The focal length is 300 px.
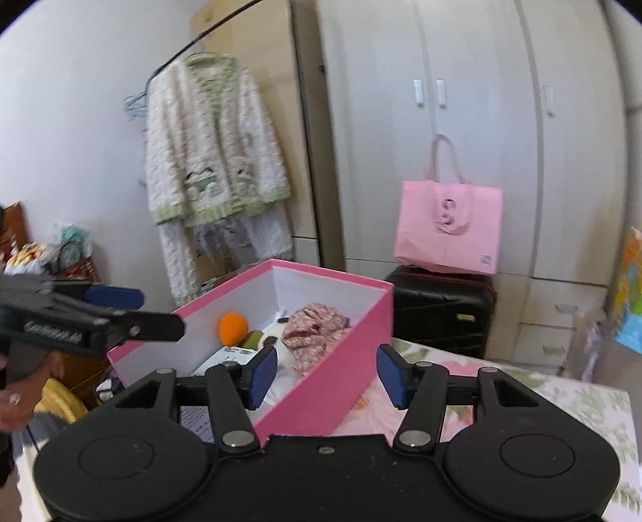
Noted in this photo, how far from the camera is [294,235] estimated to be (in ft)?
4.441

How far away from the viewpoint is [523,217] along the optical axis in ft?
2.583

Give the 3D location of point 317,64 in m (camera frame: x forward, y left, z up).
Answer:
(1.052, 0.034, 0.967)

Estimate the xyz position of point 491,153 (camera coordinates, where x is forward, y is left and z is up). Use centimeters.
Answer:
(75.3, -51.0, 40.3)

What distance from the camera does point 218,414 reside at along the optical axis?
66 millimetres

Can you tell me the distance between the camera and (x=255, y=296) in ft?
1.461

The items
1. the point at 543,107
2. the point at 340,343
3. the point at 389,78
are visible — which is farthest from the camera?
the point at 389,78

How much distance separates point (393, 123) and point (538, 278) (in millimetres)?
719

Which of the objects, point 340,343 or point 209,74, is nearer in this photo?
point 340,343

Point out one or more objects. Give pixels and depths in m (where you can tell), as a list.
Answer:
- black suitcase [441,309]: 0.811 m
- flowered bedspread [562,406]
- sponge [233,327]: 0.376 m
- scrunchie [317,329]: 0.335 m
- knit cardigan [213,149]: 0.916 m
- box [341,374]: 0.279 m

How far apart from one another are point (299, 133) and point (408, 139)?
0.481 m

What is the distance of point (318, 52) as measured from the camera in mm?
1039

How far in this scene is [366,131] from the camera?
904 mm

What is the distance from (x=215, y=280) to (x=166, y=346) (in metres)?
1.142

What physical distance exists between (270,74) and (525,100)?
996mm

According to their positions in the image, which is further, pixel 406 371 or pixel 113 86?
pixel 113 86

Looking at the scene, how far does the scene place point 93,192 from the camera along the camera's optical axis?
1.062 m

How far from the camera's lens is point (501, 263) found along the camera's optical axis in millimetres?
886
